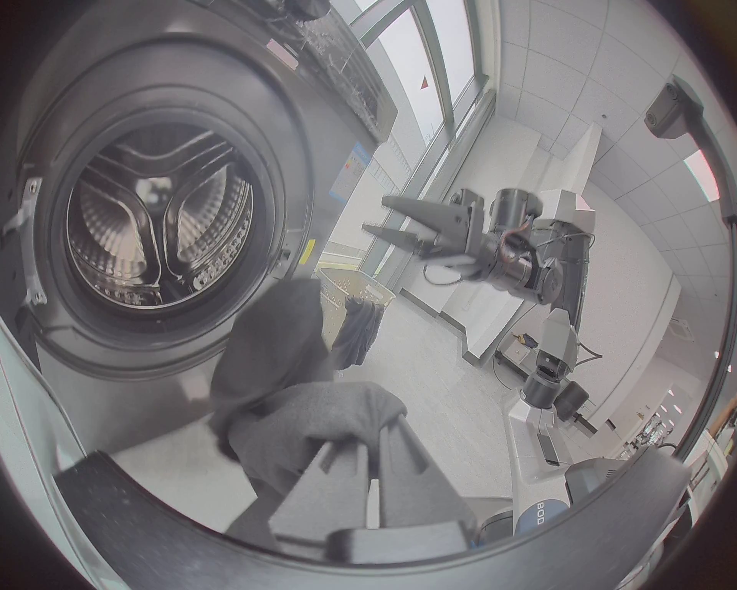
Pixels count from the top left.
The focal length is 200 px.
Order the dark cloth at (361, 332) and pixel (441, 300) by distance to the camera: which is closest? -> The dark cloth at (361, 332).
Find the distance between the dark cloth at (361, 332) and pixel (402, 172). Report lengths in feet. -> 5.4 feet.
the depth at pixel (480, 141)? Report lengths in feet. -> 6.0 feet.
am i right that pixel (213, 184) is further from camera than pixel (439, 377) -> No.
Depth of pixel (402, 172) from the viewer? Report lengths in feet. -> 5.5 feet.
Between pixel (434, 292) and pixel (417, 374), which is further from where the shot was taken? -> Pixel (434, 292).
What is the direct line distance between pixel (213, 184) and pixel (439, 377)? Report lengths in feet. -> 4.8 feet.
